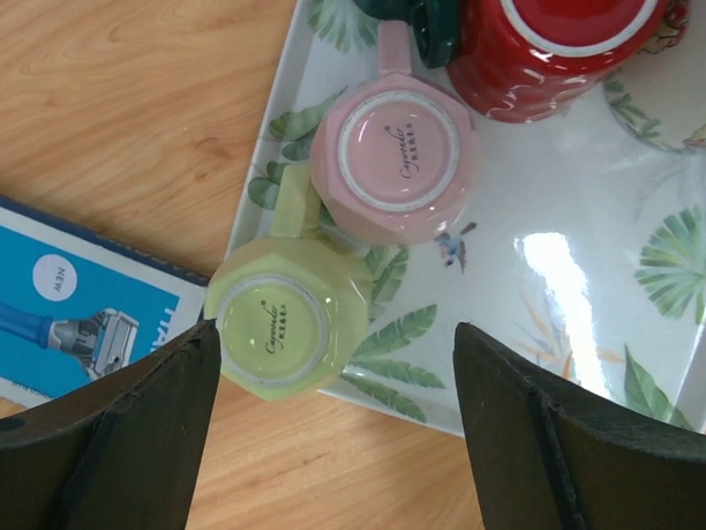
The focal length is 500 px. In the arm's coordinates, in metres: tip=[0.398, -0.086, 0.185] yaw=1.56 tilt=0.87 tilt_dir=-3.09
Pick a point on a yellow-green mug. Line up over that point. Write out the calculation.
Yellow-green mug: pixel (288, 285)
Where the gripper would land: (347, 311)
Offset right in the image ≈ -0.024 m
Offset up in the image ≈ 0.011 m
Image right, in the arm's axes = (cos(yaw), sin(yaw)) = (cos(1.56), sin(1.56)) = (0.011, 1.000)
Image up, in the arm's axes = (-sin(yaw), cos(yaw)) = (-1.000, 0.011)
Move = offset right * image right + offset up * image up = -0.024 * (0.011, 1.000) + 0.011 * (-1.000, 0.011) = (-0.011, -0.024) m
New position = tip + move = (0.398, -0.086) + (-0.011, -0.024) = (0.387, -0.110) m
Distance to move = sqrt((-0.011)^2 + (-0.024)^2) = 0.026 m
Already lined up (within 0.02 m)? 0.026 >= 0.02, so no
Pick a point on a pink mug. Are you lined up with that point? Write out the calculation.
Pink mug: pixel (397, 143)
Where the gripper would land: (347, 311)
Offset right in the image ≈ 0.019 m
Offset up in the image ≈ 0.068 m
Image right, in the arm's axes = (cos(yaw), sin(yaw)) = (cos(1.56), sin(1.56)) = (0.011, 1.000)
Image up, in the arm's axes = (-sin(yaw), cos(yaw)) = (-1.000, 0.011)
Move = offset right * image right + offset up * image up = 0.019 * (0.011, 1.000) + 0.068 * (-1.000, 0.011) = (-0.068, 0.020) m
New position = tip + move = (0.398, -0.086) + (-0.068, 0.020) = (0.330, -0.066) m
Distance to move = sqrt((-0.068)^2 + 0.020^2) = 0.071 m
Lined up (within 0.02 m)? 0.071 >= 0.02, so no
